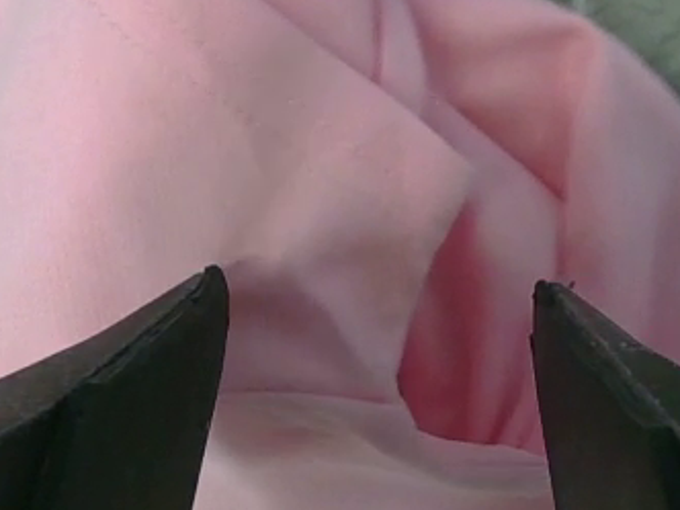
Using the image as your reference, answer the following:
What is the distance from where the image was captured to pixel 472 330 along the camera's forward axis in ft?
0.589

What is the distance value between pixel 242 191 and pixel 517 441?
88mm

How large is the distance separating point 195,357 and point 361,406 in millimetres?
35

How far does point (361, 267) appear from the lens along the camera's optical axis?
15.0 cm

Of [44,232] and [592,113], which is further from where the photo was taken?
[592,113]

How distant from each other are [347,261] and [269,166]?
22mm

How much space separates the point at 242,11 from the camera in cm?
13.8

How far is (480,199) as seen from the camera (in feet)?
0.571

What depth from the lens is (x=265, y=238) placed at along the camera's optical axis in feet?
0.485

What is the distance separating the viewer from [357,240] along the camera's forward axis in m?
0.149

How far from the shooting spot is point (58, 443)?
8.5cm

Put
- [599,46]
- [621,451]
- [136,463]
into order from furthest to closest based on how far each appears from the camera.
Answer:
[599,46] → [136,463] → [621,451]

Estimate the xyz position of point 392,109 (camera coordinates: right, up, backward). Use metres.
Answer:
(0.010, 0.027, -0.145)

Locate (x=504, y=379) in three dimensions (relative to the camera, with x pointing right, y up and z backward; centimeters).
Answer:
(3.8, -2.8, -18.2)

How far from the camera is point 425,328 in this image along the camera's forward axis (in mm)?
178

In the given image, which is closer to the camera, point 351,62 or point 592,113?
point 351,62

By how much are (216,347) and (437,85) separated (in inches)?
3.14

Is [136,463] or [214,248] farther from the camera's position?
[214,248]

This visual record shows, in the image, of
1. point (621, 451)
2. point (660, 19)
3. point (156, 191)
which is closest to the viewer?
point (621, 451)

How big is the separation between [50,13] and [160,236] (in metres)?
0.046

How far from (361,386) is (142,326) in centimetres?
4.9

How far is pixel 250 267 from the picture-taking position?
14.9 cm

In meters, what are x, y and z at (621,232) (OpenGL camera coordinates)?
(0.064, 0.005, -0.176)
